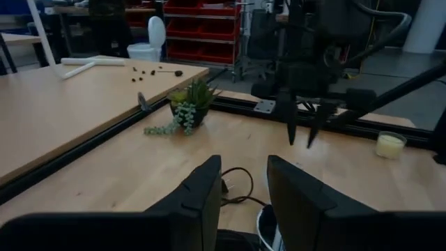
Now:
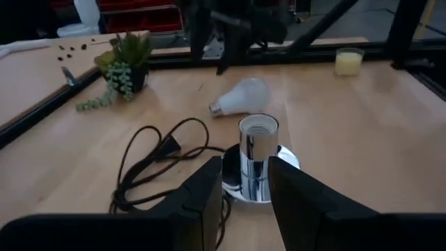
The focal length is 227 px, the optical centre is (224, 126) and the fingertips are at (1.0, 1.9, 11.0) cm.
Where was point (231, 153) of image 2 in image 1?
[271, 210]
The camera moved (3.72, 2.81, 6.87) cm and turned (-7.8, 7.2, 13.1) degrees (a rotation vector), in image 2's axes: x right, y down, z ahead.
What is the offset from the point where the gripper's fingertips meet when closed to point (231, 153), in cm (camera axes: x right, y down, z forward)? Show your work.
Match in image 1: (271, 210)
Lens distortion: small
Corrected for the turn = (271, 210) rotated by (7.8, -7.2, -13.1) degrees = (254, 166)
Parallax in x = 254 − 231 = 23 px
Pixels from centre = 254 − 224 = 30 px
Depth = (focal length × move right − pixels from centre × move ahead) ÷ parallax = (227 × 3.72 − 30 × 6.87) ÷ 23 = (844.44 − 206.1) ÷ 23 = 638.34 ÷ 23 = 27.8 cm
Right of the camera = (x − centre x) × depth ÷ focal length = (231 − 224) × 27.8 ÷ 227 = 0.9 cm
Down from the camera = (y − centre y) × depth ÷ focal length = (153 − 126) × 27.8 ÷ 227 = 3.3 cm
Offset = (right, down, depth) − fingertips = (0.9, 3.3, 27.8) − (1.0, 1.9, 11.0) = (-0.1, 1.4, 16.8) cm
Between the fingers? no
